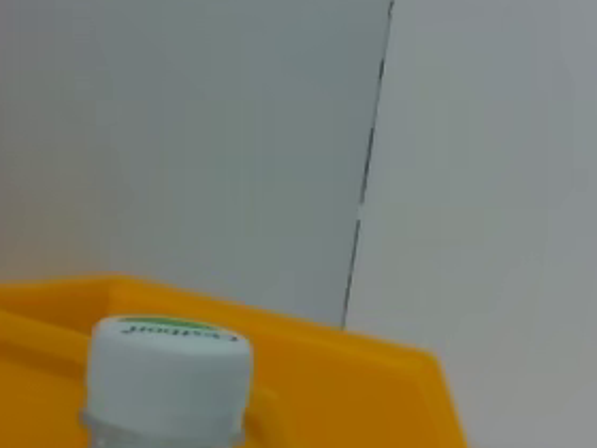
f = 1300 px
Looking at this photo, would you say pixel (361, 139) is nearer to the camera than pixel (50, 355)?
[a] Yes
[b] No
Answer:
b
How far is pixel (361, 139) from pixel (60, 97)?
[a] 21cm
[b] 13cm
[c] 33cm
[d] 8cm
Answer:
c
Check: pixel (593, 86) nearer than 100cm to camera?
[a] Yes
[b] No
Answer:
a
